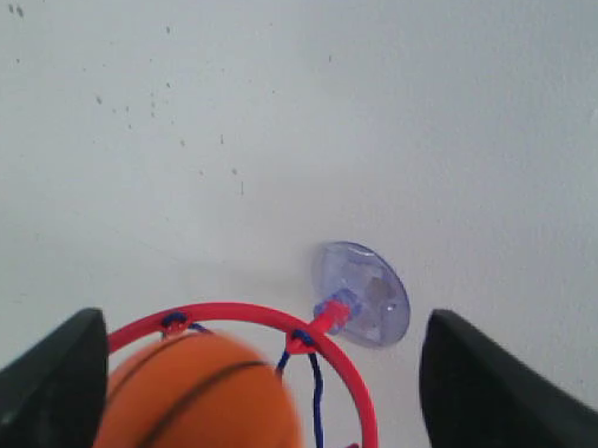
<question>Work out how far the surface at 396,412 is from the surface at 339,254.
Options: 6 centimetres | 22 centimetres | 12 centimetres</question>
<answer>6 centimetres</answer>
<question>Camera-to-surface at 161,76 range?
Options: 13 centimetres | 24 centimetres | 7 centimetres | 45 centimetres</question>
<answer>24 centimetres</answer>
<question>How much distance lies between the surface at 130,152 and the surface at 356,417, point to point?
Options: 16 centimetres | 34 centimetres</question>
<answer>16 centimetres</answer>
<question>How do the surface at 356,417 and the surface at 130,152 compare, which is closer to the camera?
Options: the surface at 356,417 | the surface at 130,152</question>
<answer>the surface at 356,417</answer>
